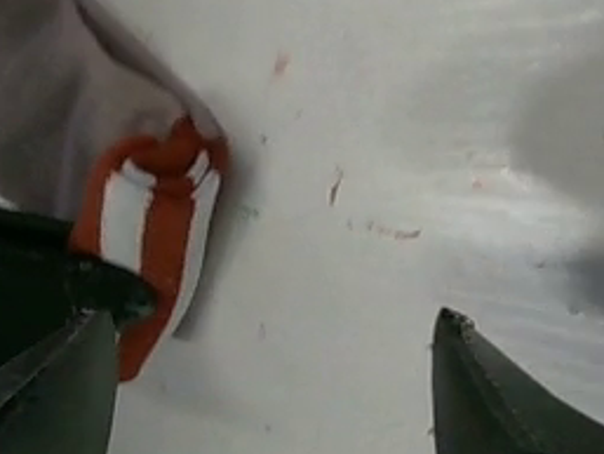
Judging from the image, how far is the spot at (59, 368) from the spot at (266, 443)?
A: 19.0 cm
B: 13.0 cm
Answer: B
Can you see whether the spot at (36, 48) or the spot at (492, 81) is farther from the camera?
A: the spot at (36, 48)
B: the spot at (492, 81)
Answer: A
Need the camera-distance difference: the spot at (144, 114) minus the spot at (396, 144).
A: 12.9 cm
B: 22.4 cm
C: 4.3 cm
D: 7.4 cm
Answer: C
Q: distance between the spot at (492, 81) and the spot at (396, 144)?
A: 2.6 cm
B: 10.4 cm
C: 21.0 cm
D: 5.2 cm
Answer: A
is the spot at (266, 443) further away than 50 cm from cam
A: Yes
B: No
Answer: B
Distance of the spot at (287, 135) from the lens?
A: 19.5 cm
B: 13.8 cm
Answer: A
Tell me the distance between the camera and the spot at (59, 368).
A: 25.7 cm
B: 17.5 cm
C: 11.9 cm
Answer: C
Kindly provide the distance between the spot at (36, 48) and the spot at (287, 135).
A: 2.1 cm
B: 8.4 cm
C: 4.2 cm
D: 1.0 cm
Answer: B
